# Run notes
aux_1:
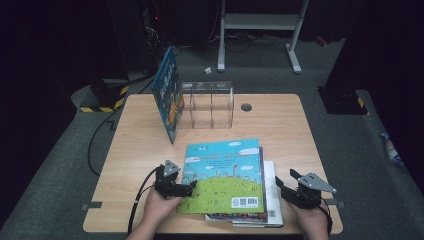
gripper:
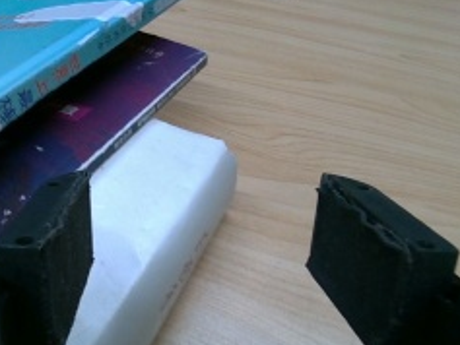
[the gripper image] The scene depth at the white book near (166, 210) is 14cm.
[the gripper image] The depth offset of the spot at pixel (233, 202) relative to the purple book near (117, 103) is 3cm.
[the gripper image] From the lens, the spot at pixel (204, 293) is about 16cm away.
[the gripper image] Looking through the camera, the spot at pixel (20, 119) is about 16cm away.
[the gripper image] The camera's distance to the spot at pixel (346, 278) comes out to 9cm.
